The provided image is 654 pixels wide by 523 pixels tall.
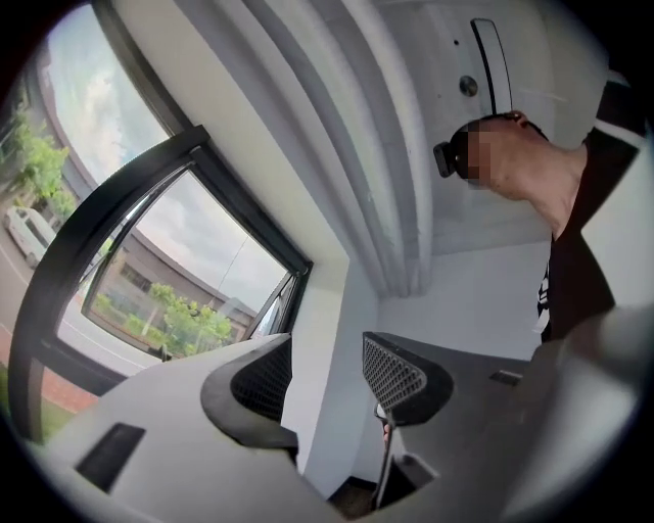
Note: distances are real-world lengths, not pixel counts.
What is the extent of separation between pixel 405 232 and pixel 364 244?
304 millimetres

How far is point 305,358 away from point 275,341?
67.2 centimetres

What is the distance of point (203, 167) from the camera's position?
1.460 ft

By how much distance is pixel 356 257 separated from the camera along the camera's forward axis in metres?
1.039

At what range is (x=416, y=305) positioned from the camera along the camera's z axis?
4.837ft

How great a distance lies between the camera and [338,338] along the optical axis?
0.664 m

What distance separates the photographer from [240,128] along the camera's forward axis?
1.340 feet

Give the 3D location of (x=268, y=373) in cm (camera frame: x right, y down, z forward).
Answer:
(-3.6, 6.8, 7.8)

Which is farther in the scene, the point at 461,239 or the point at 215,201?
the point at 461,239

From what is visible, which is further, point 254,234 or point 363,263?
point 363,263

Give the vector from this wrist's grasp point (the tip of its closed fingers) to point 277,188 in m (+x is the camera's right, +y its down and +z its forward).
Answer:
(-0.220, -0.367, 0.497)

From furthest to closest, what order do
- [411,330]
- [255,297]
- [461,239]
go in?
1. [461,239]
2. [411,330]
3. [255,297]

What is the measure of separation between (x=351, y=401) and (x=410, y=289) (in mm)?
1221

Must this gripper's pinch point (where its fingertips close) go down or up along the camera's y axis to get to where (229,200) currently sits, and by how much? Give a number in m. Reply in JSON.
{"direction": "up", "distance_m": 0.311}

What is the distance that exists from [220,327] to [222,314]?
76mm

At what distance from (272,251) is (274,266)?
0.160 m

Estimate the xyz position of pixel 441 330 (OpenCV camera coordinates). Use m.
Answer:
(1.100, 0.661, 1.205)

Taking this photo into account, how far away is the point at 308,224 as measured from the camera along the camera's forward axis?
2.433ft

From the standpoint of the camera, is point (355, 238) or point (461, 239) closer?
point (355, 238)

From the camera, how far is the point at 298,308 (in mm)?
836

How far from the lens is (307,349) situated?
0.659 meters

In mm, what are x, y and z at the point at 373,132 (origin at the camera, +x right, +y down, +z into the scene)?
(195, -546, 522)

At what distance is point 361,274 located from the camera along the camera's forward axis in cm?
110.8

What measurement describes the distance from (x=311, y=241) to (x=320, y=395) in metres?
0.735

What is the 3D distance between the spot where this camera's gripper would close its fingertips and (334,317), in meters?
0.635

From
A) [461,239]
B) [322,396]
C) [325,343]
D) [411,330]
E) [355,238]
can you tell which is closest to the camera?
[322,396]

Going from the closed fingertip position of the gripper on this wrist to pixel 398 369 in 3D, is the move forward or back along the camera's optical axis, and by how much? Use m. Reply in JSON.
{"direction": "back", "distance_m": 0.037}
